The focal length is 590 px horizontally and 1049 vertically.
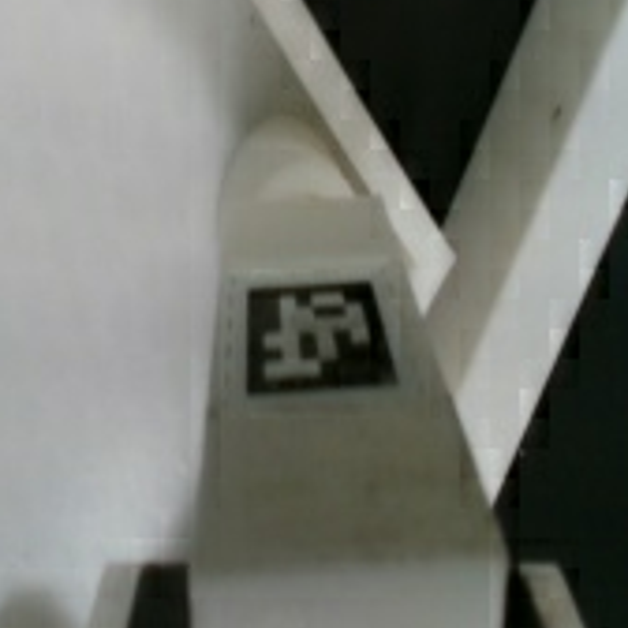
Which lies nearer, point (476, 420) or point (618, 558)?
point (476, 420)

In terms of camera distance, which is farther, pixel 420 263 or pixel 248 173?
pixel 420 263

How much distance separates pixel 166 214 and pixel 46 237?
28 mm

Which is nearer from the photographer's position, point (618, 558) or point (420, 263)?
point (420, 263)

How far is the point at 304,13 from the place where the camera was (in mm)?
134

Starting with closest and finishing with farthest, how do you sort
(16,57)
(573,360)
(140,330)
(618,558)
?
(16,57)
(140,330)
(573,360)
(618,558)

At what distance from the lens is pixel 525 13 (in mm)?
160

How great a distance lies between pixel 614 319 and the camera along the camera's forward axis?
19.1 cm

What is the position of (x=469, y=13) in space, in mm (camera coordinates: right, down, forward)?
(41, -44, 156)

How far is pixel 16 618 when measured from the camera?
0.16 meters

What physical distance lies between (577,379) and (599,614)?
0.06 m

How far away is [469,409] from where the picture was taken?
0.484 ft

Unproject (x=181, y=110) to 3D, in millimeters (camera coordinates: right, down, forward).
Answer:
(-32, -27, 139)

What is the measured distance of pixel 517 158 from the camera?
15.0 centimetres

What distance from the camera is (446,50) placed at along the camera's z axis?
0.16m

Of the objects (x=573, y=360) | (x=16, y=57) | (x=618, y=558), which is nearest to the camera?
(x=16, y=57)

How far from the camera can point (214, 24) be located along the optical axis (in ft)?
0.45

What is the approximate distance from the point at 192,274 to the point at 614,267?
0.422ft

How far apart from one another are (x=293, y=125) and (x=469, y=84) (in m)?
0.05

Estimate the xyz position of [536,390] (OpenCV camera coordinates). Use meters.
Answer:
(0.056, 0.011, 0.151)

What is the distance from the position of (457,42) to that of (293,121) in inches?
1.85

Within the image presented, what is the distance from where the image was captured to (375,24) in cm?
15.0
